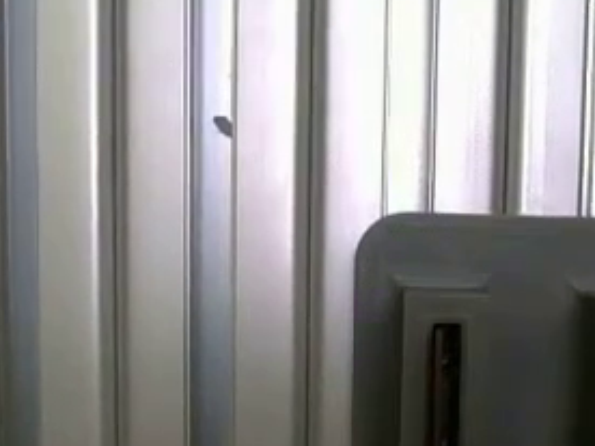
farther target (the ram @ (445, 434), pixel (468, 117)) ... pixel (468, 117)
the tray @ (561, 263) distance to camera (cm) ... 16.1
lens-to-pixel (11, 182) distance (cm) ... 18.1
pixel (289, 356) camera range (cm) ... 17.5
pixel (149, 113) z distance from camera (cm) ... 17.9
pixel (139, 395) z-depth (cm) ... 17.7
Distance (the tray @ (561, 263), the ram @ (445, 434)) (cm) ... 4.2
